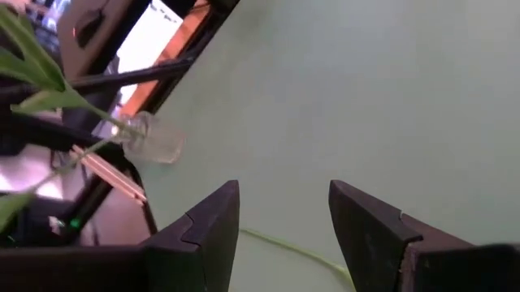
Of the two ends of the x-interval covering the green stem at (311,255) and the broad leaf at (45,100), which, left or right, is set by the green stem at (311,255)?
Right.
Put a dot at the midpoint of the broad leaf at (45,100) and the green stem at (311,255): is the broad leaf at (45,100) to the dot's right or left?
Left.
